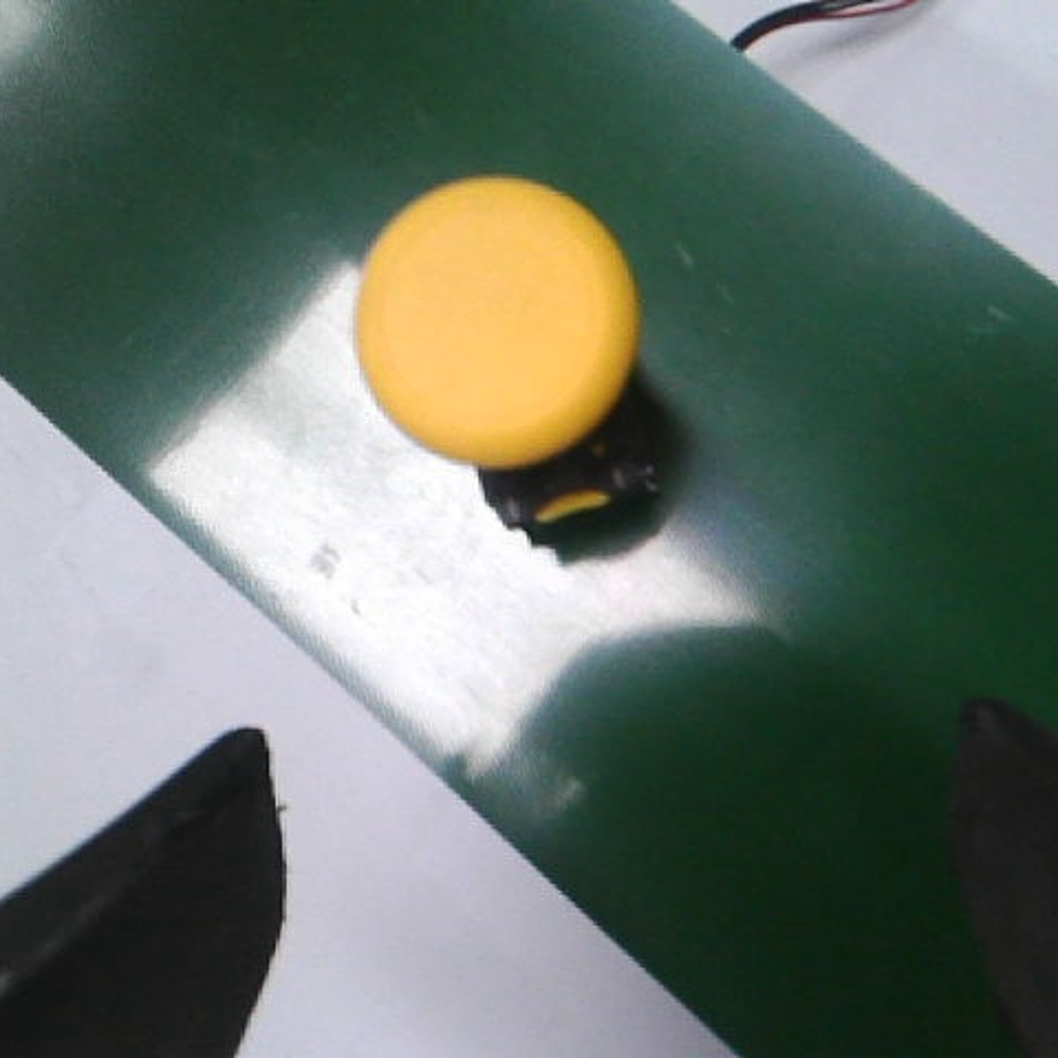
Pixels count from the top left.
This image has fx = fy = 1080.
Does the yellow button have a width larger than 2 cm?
yes
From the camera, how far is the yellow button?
Maybe 15 cm.
